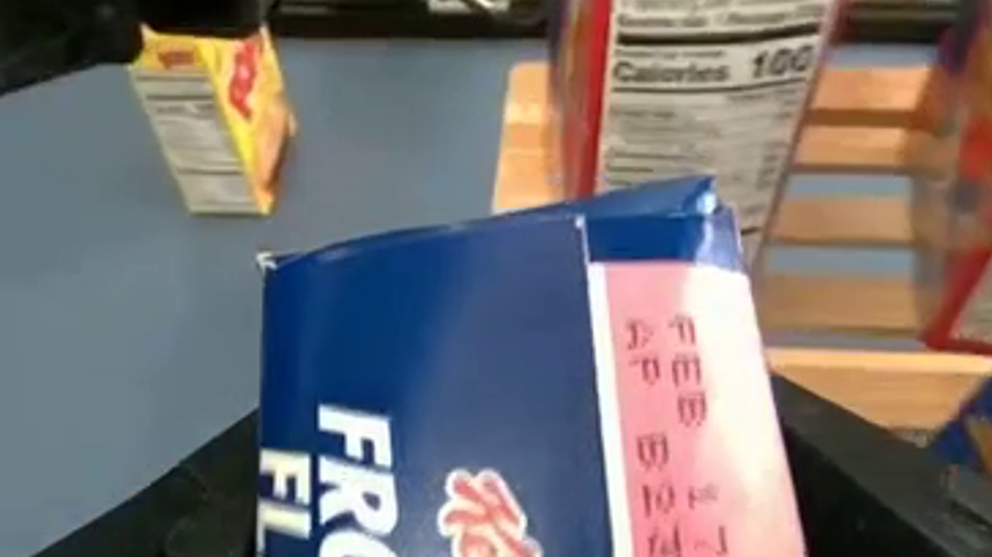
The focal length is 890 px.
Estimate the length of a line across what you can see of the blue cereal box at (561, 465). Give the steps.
Real span ~ 3.6 cm
Endpoints: (260, 465), (785, 465)
Span in the image = 785 - 260 = 525 px
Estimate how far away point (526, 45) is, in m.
0.557
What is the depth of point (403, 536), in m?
0.058
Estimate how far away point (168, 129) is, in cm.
43.2
